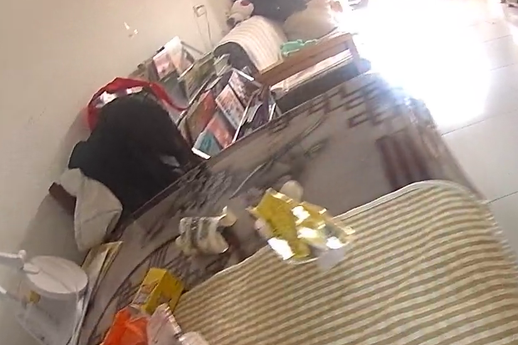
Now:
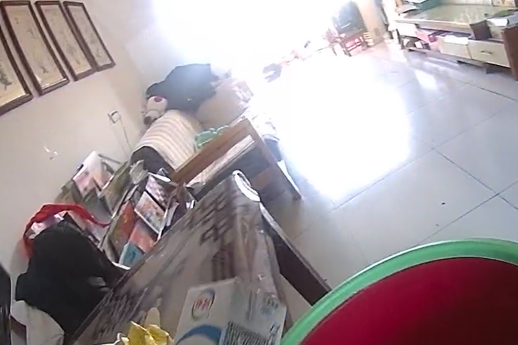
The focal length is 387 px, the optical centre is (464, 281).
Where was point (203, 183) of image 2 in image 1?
[286, 89]
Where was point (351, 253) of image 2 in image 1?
hidden
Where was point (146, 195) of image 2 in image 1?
[228, 88]
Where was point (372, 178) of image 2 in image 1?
[467, 118]
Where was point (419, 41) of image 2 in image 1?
out of view
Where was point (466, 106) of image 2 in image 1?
out of view
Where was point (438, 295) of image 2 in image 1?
out of view
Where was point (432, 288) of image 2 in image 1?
out of view
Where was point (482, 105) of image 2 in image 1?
out of view
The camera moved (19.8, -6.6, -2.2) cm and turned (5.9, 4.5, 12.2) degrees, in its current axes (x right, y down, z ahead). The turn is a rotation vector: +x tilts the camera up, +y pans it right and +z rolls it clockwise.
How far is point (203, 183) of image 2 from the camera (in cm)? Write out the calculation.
Match in image 1: (286, 89)
Lens distortion: too large to triangulate
Depth: about 171.7 cm
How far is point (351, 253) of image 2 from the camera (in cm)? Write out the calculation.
Match in image 1: hidden, so can't triangulate
Depth: about 160.5 cm
